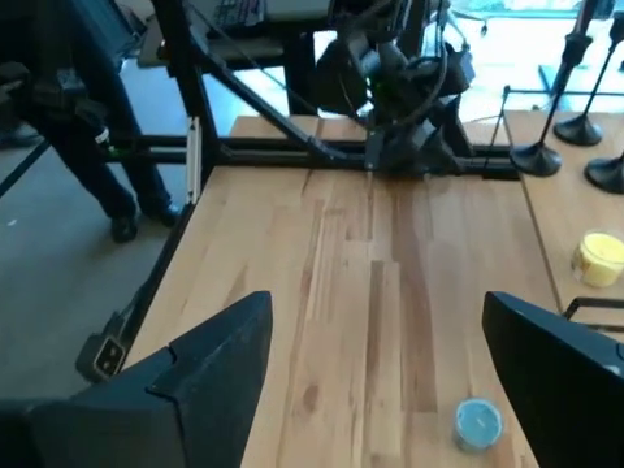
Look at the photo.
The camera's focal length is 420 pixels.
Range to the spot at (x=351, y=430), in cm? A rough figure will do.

49 centimetres.

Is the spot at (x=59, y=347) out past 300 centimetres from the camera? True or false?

False.

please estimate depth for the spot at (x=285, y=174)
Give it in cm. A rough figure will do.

82 centimetres.

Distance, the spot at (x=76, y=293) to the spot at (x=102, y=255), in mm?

197 millimetres.

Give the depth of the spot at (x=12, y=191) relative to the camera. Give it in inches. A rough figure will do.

88 inches.

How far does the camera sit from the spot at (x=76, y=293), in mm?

1741 millimetres.

